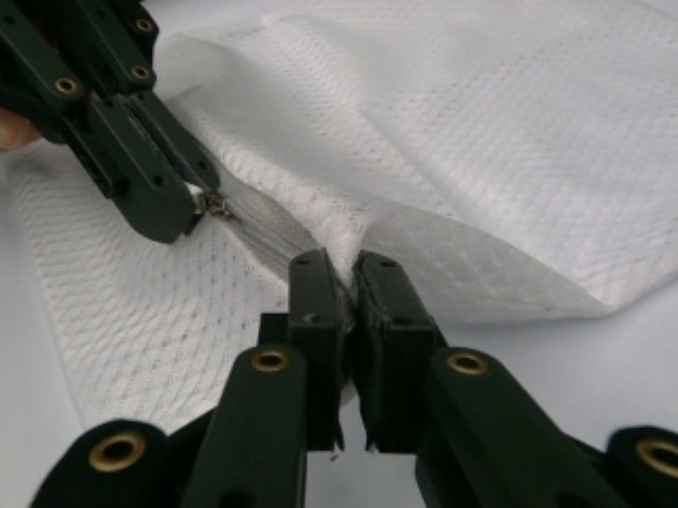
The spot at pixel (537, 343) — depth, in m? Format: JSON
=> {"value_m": 0.155}
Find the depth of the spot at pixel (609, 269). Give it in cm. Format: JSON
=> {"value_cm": 17.4}
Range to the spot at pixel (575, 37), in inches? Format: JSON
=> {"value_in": 11.2}
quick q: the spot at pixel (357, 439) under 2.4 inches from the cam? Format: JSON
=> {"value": false}
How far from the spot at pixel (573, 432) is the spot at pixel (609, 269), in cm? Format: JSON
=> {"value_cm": 6.4}
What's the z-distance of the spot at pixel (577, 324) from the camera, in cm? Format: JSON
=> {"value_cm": 16.0}
